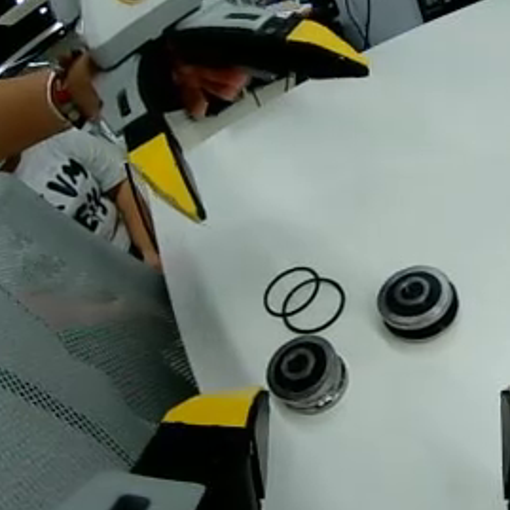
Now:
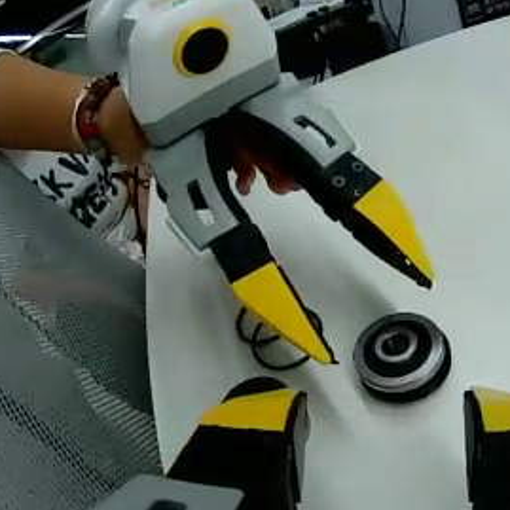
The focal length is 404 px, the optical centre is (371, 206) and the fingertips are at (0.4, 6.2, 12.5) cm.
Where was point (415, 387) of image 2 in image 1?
[429, 324]
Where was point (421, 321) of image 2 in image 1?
[432, 271]
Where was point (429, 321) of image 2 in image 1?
[438, 271]
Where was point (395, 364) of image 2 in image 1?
[412, 307]
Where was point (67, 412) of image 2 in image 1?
[117, 414]
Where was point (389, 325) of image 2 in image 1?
[403, 277]
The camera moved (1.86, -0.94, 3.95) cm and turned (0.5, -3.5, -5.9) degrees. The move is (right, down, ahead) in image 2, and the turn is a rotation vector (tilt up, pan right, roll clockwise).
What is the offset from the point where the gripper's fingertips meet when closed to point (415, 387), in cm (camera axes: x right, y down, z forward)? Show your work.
Same point in image 1: (429, 324)
Lens distortion: too large to triangulate
Depth ≈ 15.5 cm
Right of the camera ≈ 1.8 cm
Down from the camera ≈ 7.5 cm
Offset = (right, down, depth) - fingertips = (1.8, 7.5, 15.5) - (0.4, 6.2, 12.5) = (1.4, 1.3, 3.0) cm
If I closed now, would that point be between the fingertips? no
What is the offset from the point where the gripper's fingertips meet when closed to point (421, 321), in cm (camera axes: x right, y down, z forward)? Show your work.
Same point in image 1: (432, 271)
Lens distortion: small
Corrected for the turn = (432, 271) rotated by (-0.5, 3.5, 5.9) degrees = (450, 283)
Shift in y = 283 - 321 = -38 px
Pixels from centre = 283 - 206 = 77 px
Depth = (focal length × move down - pixels from centre × move ahead) / shift = (404 × (-0.94) - 77 × 3.95) / (-38) = (-379.76 - 304.15) / (-38) = -683.91 / (-38) = 18.0 cm
Right of the camera ≈ 2.3 cm
Down from the camera ≈ 5.3 cm
Offset = (right, down, depth) - fingertips = (2.3, 5.3, 18.0) - (0.4, 6.2, 12.5) = (1.9, -0.9, 5.5) cm
If I closed now, would that point be between the fingertips? no
